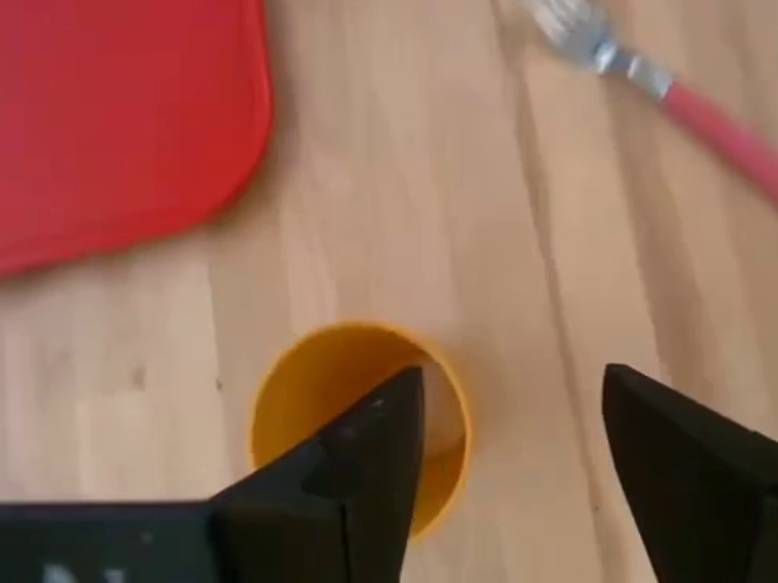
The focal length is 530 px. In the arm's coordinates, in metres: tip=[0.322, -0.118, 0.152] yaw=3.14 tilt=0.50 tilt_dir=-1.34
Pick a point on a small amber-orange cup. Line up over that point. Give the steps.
Small amber-orange cup: pixel (313, 386)
Going straight down, the gripper lands at: (530, 376)
Gap right in the image ~ -0.092 m
Gap up in the image ~ -0.004 m
Image right, in the arm's axes = (cos(yaw), sin(yaw)) = (cos(3.14), sin(3.14)) = (-1.000, 0.002)
Image up, in the arm's axes = (-sin(yaw), cos(yaw)) = (-0.002, -1.000)
Move = gap right * image right + gap up * image up = -0.092 * (-1.000, 0.002) + (-0.004) * (-0.002, -1.000) = (0.092, 0.004) m
Goal = tip + move = (0.322, -0.118) + (0.092, 0.004) = (0.414, -0.114) m
Distance to move = sqrt(0.092**2 + 0.004**2) = 0.092 m
Lined up to begin with (within 0.02 m)? 0.092 >= 0.02, so no
